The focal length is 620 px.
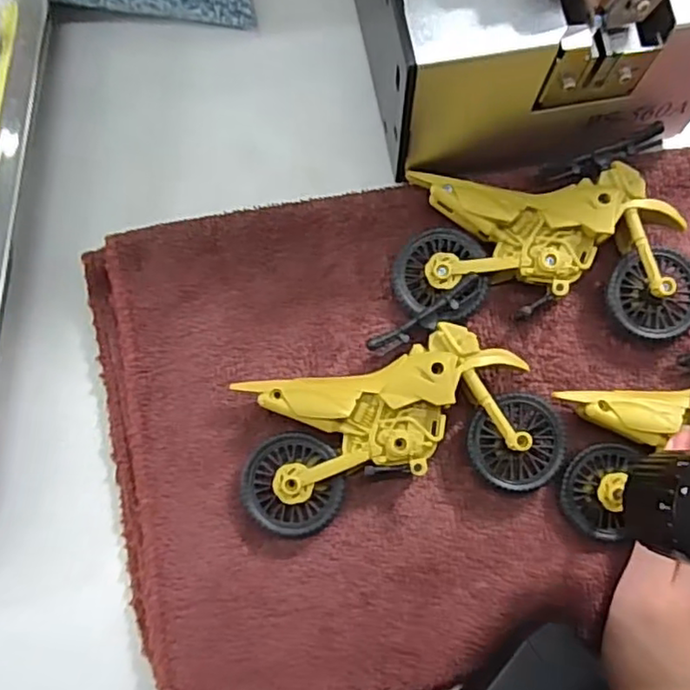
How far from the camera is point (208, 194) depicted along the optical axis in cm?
27.2

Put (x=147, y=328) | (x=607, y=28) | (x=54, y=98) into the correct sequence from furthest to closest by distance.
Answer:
(x=54, y=98)
(x=147, y=328)
(x=607, y=28)

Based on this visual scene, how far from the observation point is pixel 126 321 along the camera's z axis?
0.811 feet

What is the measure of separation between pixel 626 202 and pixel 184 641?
0.758 feet

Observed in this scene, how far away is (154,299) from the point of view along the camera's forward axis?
0.251 meters

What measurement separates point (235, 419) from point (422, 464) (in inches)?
2.93

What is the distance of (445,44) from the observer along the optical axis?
193 millimetres

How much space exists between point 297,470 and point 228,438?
3.3 centimetres

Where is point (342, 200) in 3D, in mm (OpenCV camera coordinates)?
(-1, -58, 256)

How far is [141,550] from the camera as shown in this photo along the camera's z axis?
0.233m

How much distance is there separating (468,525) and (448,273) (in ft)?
0.321

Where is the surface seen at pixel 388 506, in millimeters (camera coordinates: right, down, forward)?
(17, 62, 236)

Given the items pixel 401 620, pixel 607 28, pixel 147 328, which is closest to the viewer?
pixel 607 28

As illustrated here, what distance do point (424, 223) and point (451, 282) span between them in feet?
0.103

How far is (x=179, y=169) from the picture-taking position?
272mm

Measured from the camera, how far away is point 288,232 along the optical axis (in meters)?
0.255

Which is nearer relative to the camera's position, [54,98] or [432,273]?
[432,273]

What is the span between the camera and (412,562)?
0.231 meters

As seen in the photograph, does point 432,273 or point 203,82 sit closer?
point 432,273

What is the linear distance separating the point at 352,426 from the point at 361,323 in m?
0.045

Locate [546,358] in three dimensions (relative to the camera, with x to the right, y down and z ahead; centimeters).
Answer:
(8.2, 0.5, 24.7)

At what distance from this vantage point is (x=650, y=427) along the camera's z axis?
22.0 cm
